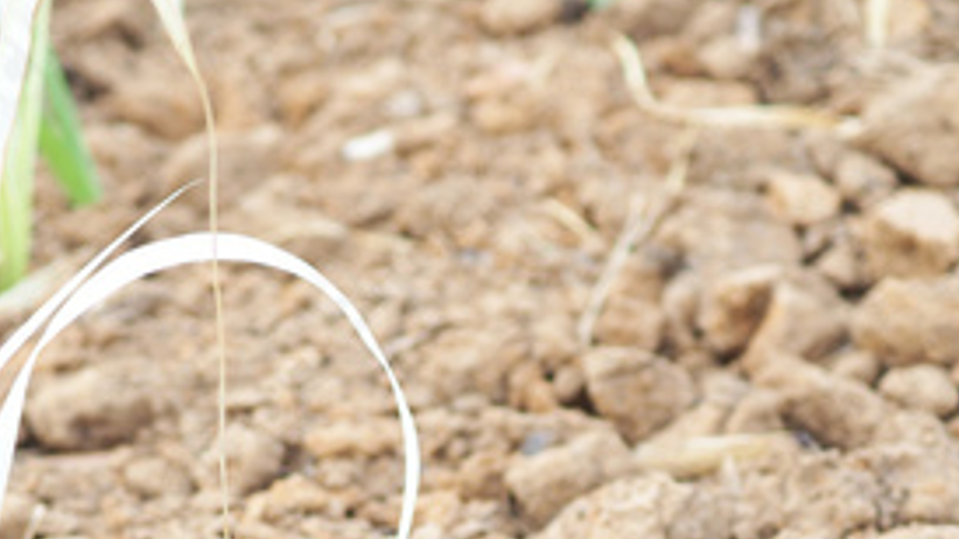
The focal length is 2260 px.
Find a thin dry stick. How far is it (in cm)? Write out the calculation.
Pixel: (722, 110)
Opposite edges: (621, 71), (852, 134)
Size in pixels = sqrt((852 - 621)^2 + (134 - 71)^2) = 239 px
Actual size: about 8.4 cm
Depth = focal length * actual size / size in pixels = 2260 * 8.4 / 239 = 79.4 cm
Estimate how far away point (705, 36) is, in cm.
83.7
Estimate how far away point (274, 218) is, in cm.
77.9
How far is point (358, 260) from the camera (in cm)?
76.6
